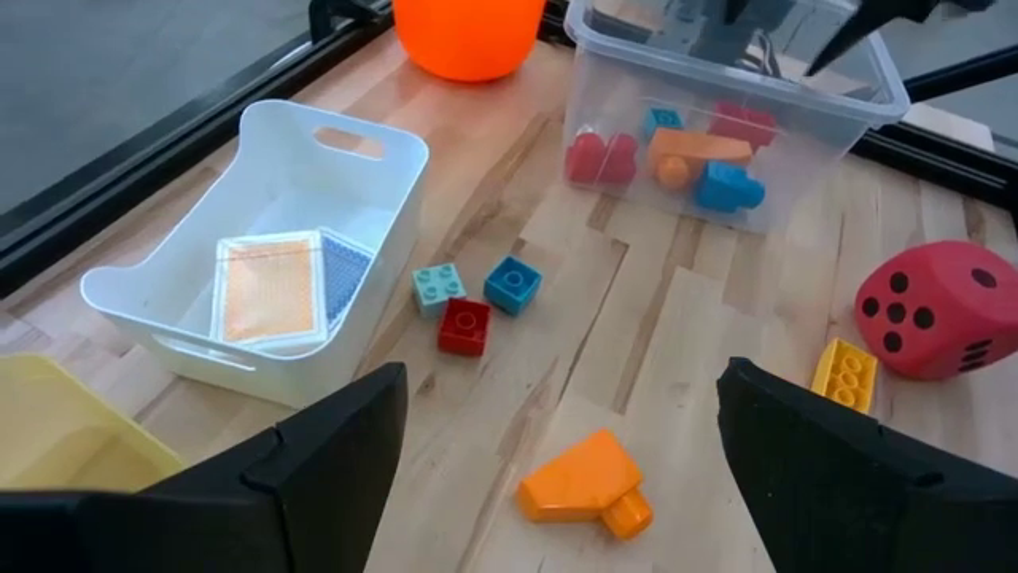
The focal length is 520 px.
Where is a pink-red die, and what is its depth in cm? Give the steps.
Pixel: (939, 311)
Edge pixels: (936, 241), (936, 379)
Span in pixels = 379 - 241 = 138 px
Real span: about 10.6 cm
Distance from the camera = focal length * real span / span in pixels = 520 * 10.6 / 138 = 39.9 cm
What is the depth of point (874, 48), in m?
0.406
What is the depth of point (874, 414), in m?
0.380
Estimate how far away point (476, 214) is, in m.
0.446
